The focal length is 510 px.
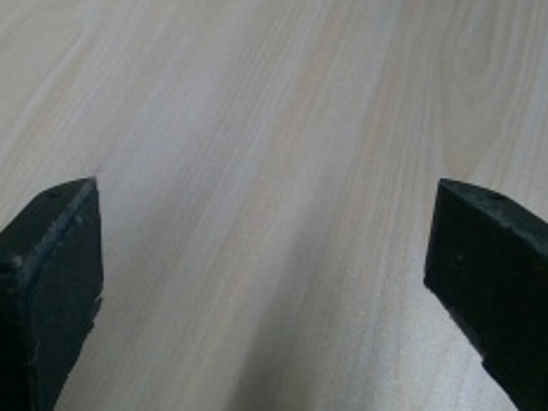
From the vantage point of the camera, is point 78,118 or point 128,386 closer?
point 128,386

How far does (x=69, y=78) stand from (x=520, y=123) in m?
0.177

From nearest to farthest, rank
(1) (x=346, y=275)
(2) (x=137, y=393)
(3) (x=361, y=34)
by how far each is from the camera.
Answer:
(2) (x=137, y=393)
(1) (x=346, y=275)
(3) (x=361, y=34)

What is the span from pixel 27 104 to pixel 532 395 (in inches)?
7.36

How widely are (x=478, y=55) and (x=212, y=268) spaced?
14.2 centimetres

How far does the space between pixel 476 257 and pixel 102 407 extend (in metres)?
0.111

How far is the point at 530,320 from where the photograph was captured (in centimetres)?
8.1

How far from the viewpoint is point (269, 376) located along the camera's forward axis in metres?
0.153

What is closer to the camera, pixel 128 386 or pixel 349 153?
pixel 128 386

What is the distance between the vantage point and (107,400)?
0.478 feet

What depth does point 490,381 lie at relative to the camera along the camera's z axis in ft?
0.519

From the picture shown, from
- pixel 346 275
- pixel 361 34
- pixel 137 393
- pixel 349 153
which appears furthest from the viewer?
pixel 361 34

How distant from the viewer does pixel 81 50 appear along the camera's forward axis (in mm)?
205

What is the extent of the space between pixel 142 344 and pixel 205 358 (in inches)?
0.78

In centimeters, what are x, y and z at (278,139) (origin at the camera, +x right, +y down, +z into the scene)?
(0.1, -2.5, 19.1)

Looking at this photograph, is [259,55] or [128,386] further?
[259,55]

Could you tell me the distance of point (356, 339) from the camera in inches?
6.31

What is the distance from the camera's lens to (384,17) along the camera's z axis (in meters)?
0.224

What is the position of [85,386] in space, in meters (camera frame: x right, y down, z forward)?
(-0.055, 0.053, 0.147)

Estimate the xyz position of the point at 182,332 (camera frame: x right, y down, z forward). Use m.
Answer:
(-0.028, 0.039, 0.156)

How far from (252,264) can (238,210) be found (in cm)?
2.0

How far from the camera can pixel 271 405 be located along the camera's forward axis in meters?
0.150

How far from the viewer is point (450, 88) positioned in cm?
20.8
